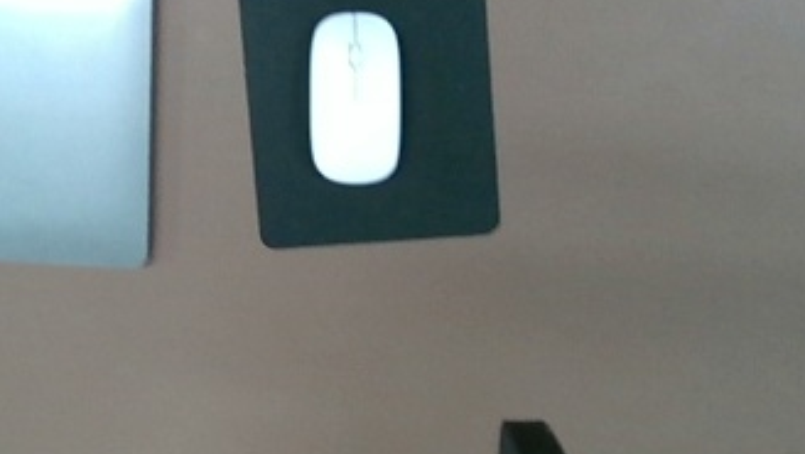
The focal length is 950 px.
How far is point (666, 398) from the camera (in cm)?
65.6
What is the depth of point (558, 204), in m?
0.646
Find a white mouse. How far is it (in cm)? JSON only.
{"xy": [354, 52], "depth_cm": 62.6}
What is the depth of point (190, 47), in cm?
65.1
